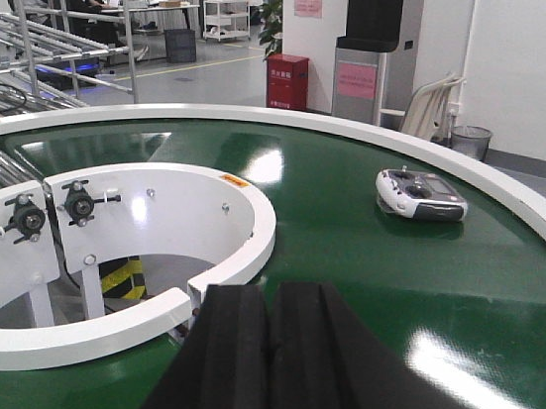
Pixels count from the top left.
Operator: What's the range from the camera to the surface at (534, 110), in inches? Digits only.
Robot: 111.9
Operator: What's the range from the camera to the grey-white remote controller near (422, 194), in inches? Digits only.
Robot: 37.2
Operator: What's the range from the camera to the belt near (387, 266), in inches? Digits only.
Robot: 32.1
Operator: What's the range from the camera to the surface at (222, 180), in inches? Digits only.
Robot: 41.1
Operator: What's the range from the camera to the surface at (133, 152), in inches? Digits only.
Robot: 51.0
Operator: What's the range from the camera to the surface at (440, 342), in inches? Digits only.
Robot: 26.0
